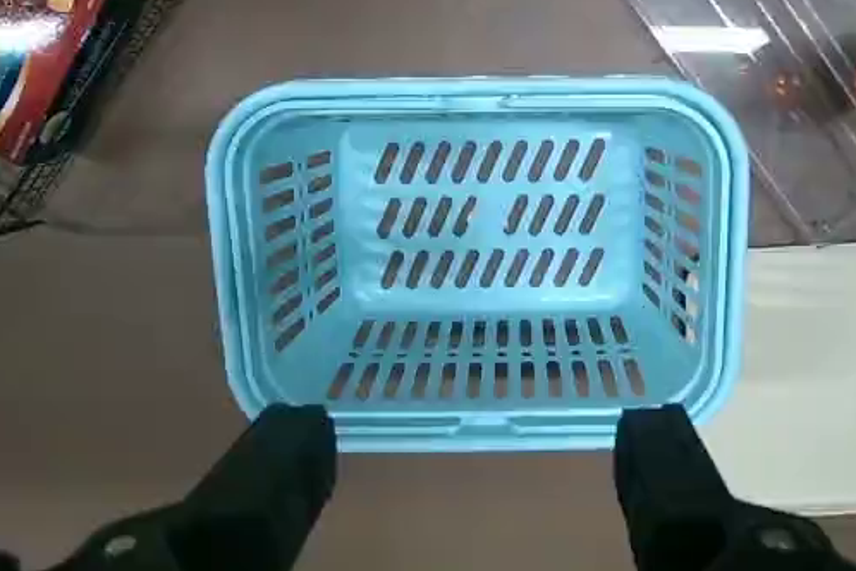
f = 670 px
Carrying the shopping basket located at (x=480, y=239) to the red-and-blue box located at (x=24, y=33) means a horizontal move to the left in the frame.
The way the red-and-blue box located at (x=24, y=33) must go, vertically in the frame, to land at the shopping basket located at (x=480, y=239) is down.
